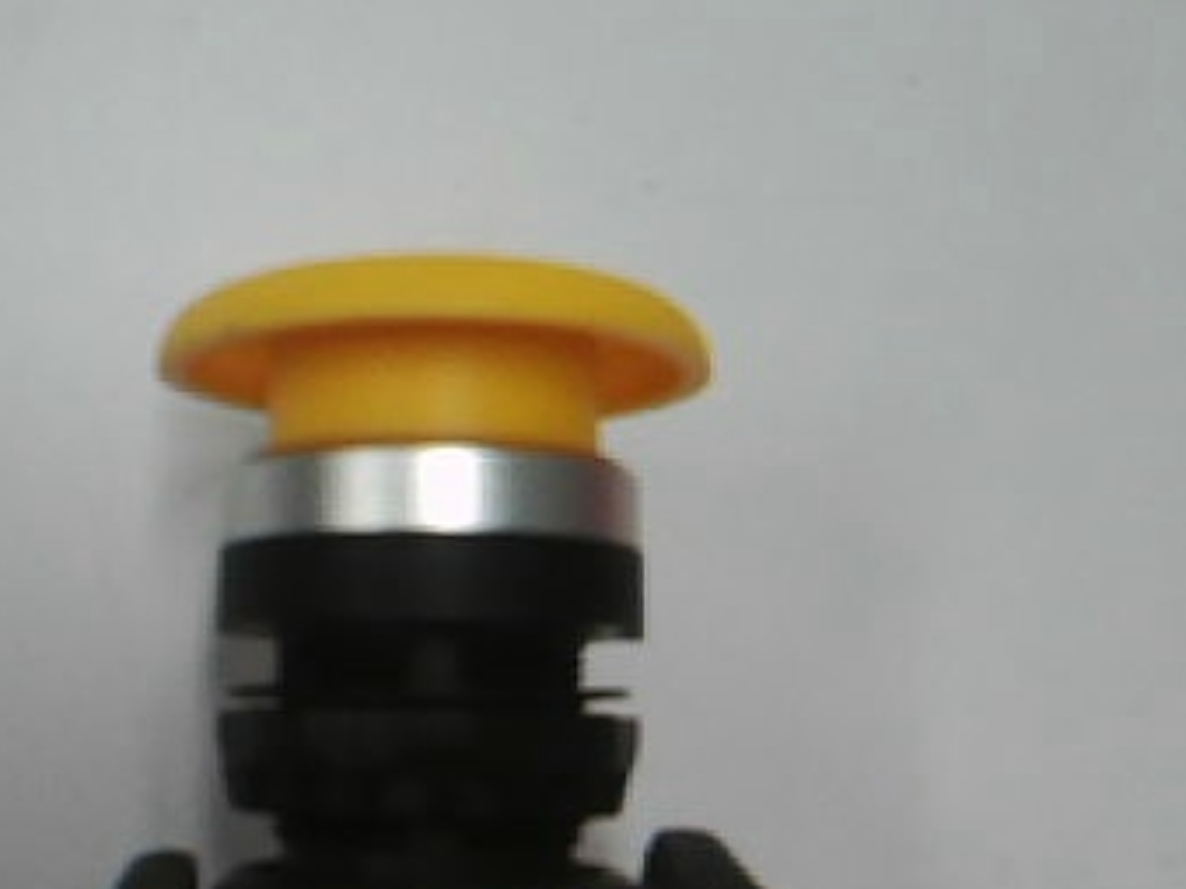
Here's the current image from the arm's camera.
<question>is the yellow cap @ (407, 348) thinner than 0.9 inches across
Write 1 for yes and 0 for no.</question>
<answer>1</answer>
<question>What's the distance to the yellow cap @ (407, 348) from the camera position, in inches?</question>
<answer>4.3 inches.</answer>
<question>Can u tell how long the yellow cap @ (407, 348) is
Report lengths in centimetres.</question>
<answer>3.6 centimetres.</answer>
